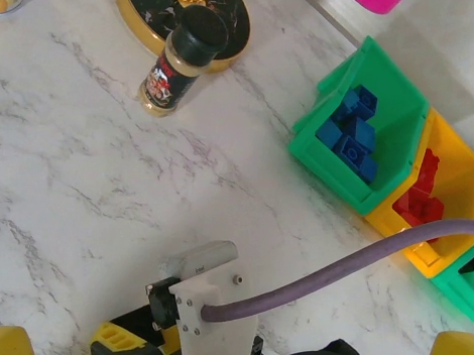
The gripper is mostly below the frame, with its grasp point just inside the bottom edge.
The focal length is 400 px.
In the wrist view, the vertical jog that puts the tool tip in line with the spice bottle is 5.1 centimeters up.
The TCP must translate sideways to align with the blue lego at 354,127, by 14.8 centimeters to the right.
The sideways correction needed to align the end effector with the spice bottle is 2.5 centimeters to the left.
Depth-wise, along the approach, the blue lego at 354,127 lies in front of the fingers by 41.3 centimeters.
The gripper's remaining advance to be level with the spice bottle is 25.8 centimeters.
